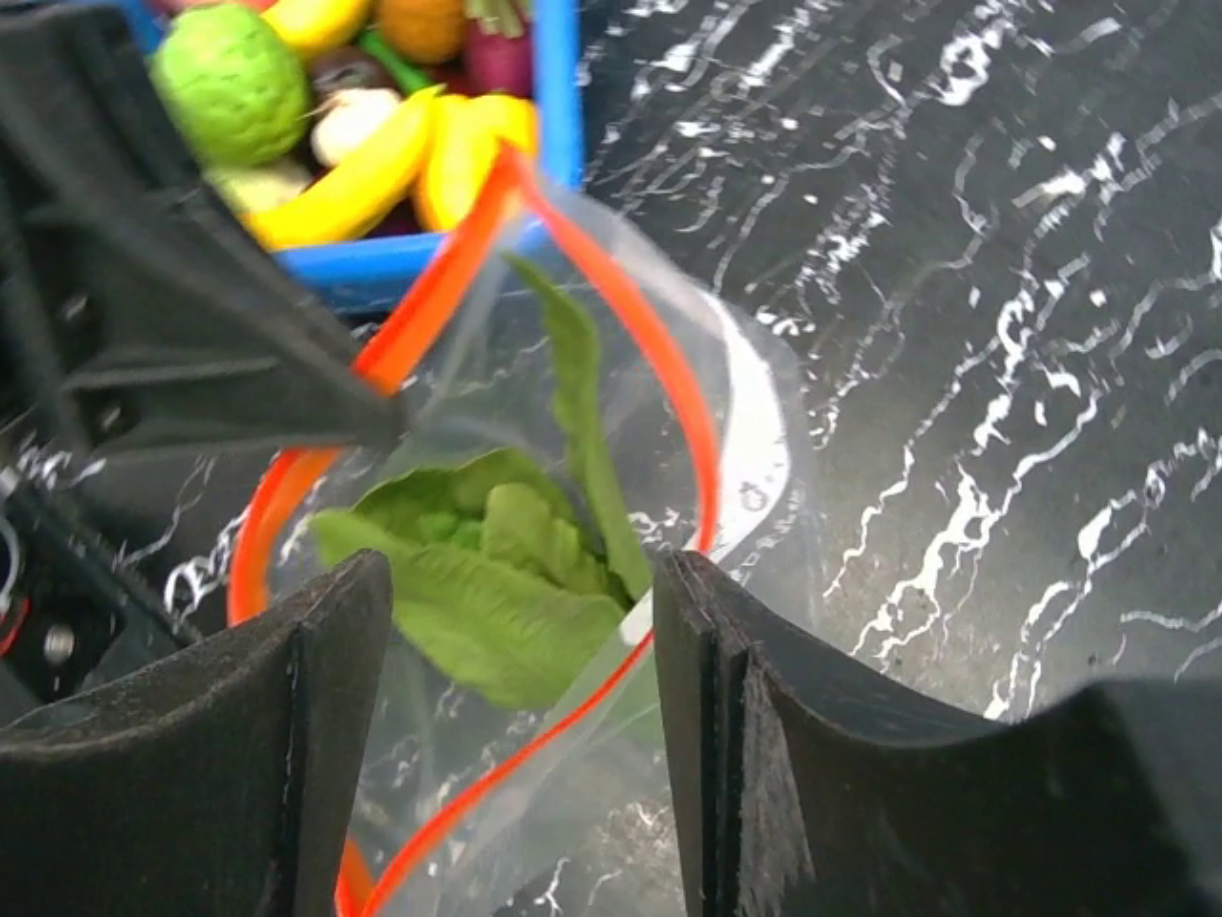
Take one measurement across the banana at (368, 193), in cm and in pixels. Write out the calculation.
Real size ≈ 3.2 cm
Opposite edges: (343, 159), (385, 216)
Size in pixels = √((385 − 343)² + (216 − 159)²) = 71 px
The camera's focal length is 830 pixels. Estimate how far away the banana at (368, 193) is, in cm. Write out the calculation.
Depth = focal length × real size / size in pixels = 830 × 3.2 / 71 = 37.4 cm
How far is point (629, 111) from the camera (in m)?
0.49
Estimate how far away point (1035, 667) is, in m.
0.40
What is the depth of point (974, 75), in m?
0.46
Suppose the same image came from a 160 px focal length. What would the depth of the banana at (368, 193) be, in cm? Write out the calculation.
Depth = focal length × real size / size in pixels = 160 × 3.2 / 71 = 7.2 cm
